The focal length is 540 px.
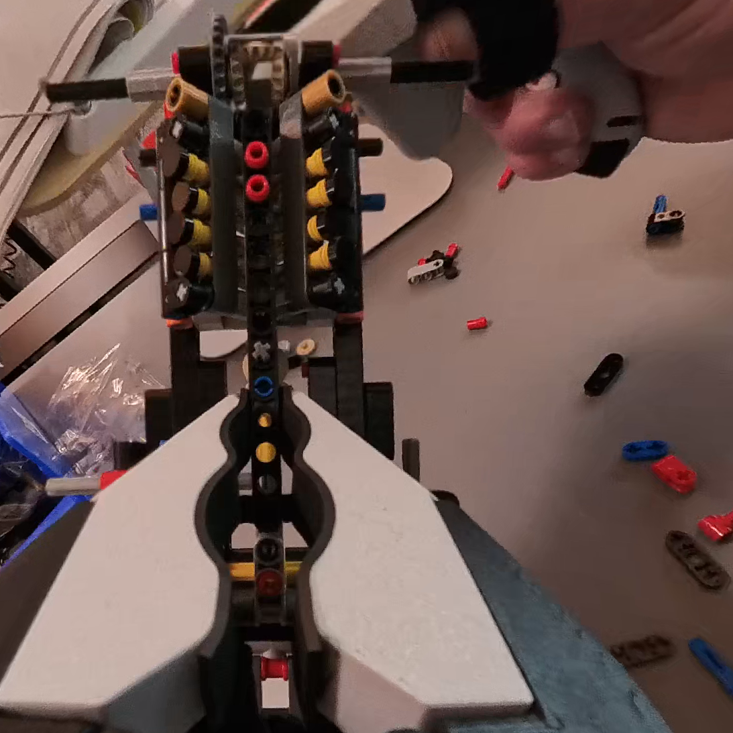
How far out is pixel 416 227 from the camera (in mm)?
410

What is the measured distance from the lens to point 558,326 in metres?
0.312

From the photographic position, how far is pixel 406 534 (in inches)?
3.41

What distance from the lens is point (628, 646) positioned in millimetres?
202

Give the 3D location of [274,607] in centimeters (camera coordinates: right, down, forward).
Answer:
(-2.3, 6.1, 12.4)

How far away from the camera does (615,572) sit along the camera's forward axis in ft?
0.736

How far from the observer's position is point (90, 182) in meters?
3.071

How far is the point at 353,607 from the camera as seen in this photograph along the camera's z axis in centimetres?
7.1

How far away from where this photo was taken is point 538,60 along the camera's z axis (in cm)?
19.1

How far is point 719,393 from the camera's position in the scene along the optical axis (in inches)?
10.25

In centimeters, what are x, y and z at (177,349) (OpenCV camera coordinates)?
(-5.5, -0.4, 14.8)

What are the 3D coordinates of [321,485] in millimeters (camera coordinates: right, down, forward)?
(-9, 22, 96)
